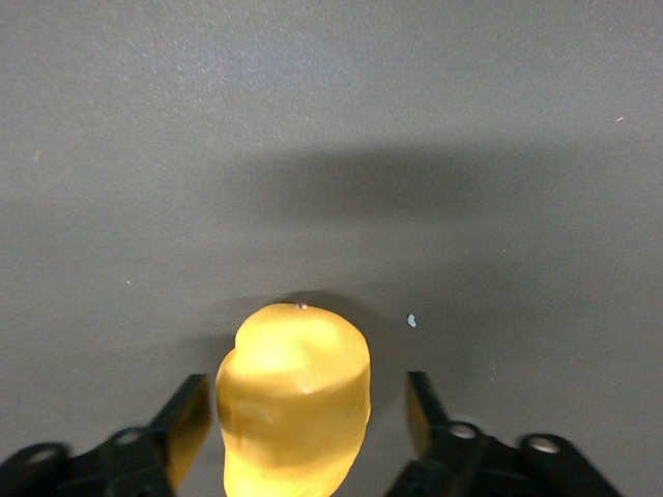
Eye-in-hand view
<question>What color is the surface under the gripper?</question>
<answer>Grey</answer>
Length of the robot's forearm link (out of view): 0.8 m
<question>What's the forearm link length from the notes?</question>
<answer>The forearm link is 0.8 m long.</answer>
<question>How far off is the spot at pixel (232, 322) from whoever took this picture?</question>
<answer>18.1cm</answer>
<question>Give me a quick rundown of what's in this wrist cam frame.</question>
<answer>A shiny, lumpy yellow object sits on a flat surface, near the bottom of the frame between two dark gripper fingers. The rest of the surface is mostly empty apart from a few tiny specks.</answer>
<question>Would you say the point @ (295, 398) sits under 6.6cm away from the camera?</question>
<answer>no</answer>
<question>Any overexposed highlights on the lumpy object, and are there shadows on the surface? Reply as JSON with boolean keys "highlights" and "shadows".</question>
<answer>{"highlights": true, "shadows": true}</answer>
